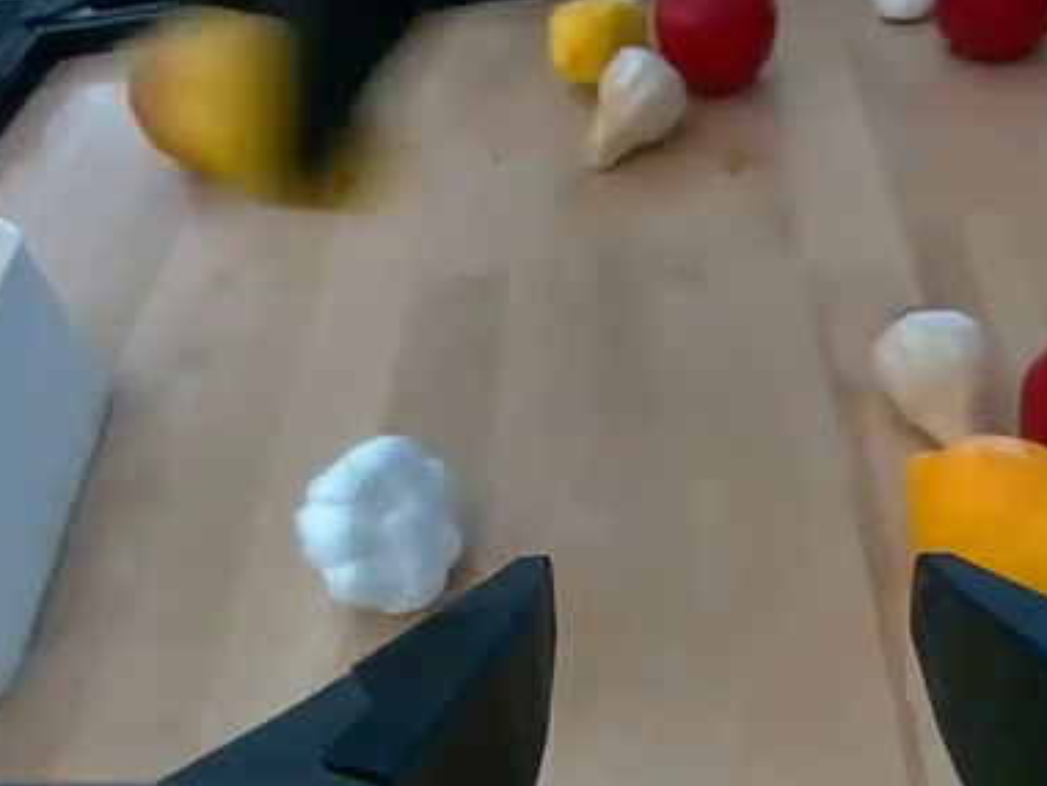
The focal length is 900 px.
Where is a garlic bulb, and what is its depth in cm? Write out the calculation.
Location: (637, 114)
Endpoints: (585, 151), (669, 67)
Apparent size = sqrt((669 - 585)^2 + (151 - 67)^2) = 119 px
Real size: about 6.0 cm
Depth = focal length * real size / apparent size = 900 * 6.0 / 119 = 45.4 cm
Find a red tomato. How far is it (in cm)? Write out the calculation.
Location: (712, 6)
Endpoints: (657, 23), (775, 23)
Apparent size = 775 - 657 = 118 px
Real size: about 6.3 cm
Depth = focal length * real size / apparent size = 900 * 6.3 / 118 = 48.1 cm
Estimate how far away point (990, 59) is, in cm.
48.9
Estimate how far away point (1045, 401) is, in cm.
29.9
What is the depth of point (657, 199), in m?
0.45
